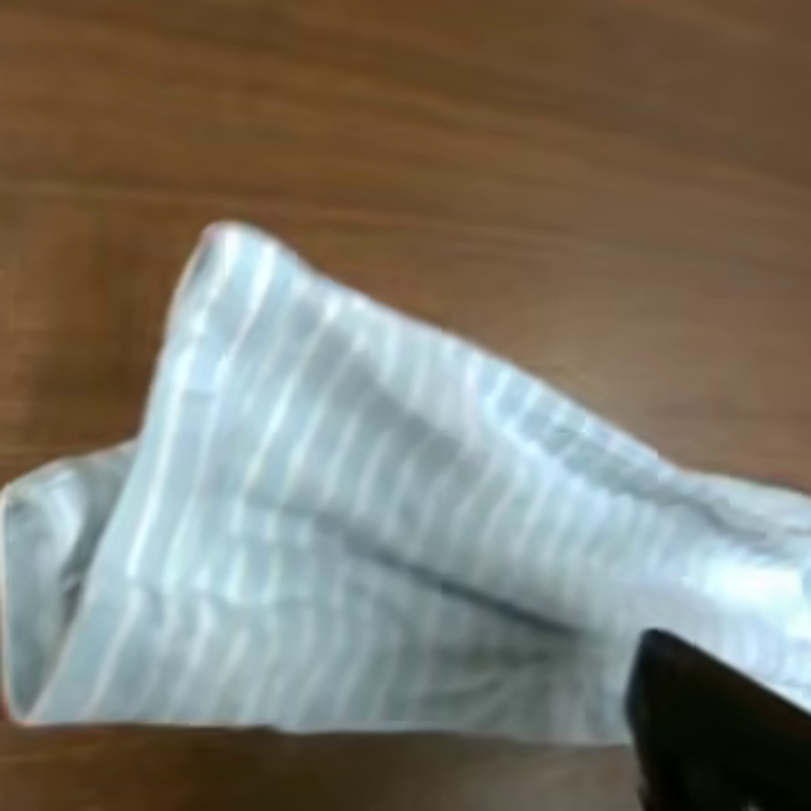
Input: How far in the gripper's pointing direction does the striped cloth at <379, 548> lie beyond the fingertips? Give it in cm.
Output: 9.6 cm
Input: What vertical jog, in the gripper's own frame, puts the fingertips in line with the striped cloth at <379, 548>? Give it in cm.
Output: 5.3 cm down
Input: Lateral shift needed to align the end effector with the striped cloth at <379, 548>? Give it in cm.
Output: 2.3 cm right
